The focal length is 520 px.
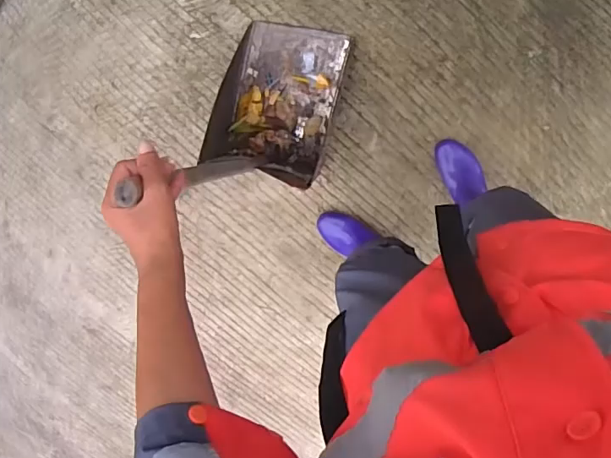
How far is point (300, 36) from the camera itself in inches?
44.69

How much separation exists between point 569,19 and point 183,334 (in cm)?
105.1

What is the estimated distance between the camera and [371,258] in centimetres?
83.1

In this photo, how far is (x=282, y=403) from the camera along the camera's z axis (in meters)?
1.419

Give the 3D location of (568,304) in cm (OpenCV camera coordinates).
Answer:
(21.5, 5.9, 38.4)

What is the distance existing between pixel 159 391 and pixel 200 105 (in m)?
0.949

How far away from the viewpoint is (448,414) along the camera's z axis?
22.2 cm

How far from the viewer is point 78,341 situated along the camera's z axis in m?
1.474

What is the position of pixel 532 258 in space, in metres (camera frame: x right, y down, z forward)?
(0.212, 0.025, 0.455)

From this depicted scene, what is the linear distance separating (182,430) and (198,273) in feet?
3.485

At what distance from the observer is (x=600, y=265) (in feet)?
1.384

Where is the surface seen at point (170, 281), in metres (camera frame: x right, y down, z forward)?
(-0.115, 0.039, 0.426)

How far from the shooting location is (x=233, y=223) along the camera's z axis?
130.8cm

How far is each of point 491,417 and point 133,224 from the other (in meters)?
0.340

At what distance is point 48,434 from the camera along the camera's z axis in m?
1.697

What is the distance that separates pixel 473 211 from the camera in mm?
856
